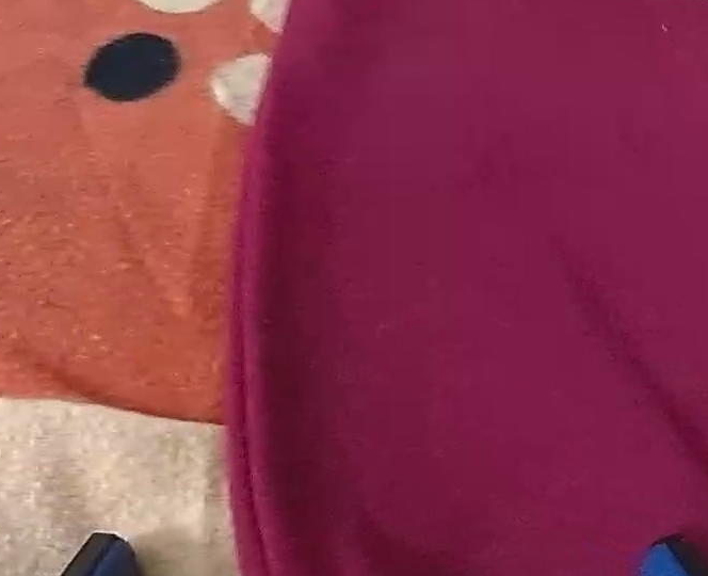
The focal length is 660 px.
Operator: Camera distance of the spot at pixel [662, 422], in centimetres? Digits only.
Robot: 13.5
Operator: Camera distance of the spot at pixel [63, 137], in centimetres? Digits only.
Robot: 15.8
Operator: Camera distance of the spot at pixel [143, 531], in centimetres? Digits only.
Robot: 11.0
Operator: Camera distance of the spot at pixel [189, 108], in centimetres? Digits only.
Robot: 17.4
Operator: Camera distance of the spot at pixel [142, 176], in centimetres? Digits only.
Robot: 15.6
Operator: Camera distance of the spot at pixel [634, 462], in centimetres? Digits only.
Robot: 12.8
